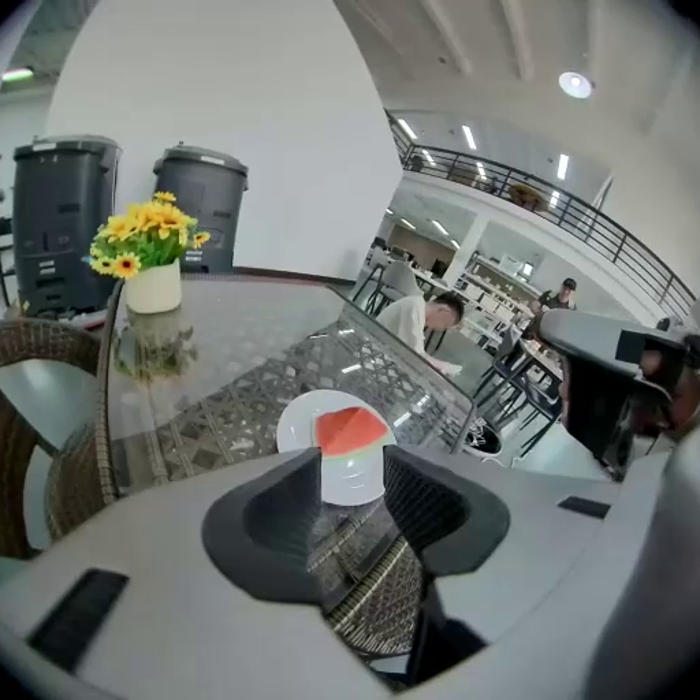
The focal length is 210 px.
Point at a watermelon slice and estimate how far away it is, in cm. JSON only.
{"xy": [353, 428], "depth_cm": 20.5}
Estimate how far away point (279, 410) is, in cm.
24.9
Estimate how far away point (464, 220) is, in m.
3.787
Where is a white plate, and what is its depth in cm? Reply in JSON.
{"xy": [350, 480], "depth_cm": 20.2}
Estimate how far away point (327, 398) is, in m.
0.278
